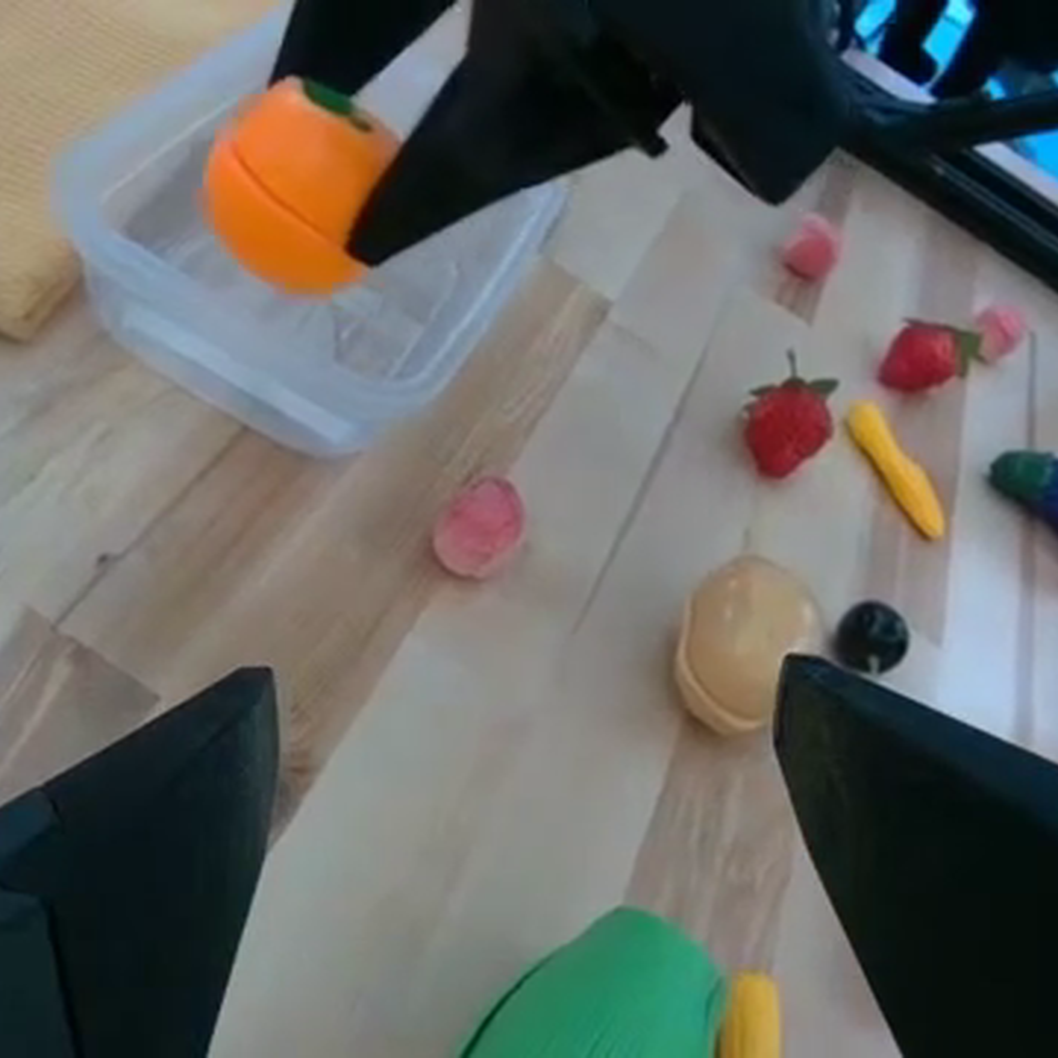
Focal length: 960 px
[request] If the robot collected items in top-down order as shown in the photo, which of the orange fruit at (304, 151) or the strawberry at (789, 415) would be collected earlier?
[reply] the orange fruit
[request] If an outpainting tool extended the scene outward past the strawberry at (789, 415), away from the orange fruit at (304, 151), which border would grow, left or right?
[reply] right
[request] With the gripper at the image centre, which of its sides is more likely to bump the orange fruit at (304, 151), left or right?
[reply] left
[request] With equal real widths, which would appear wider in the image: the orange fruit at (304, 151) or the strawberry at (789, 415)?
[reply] the orange fruit
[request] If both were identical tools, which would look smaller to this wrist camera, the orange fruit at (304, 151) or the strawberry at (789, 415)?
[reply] the strawberry
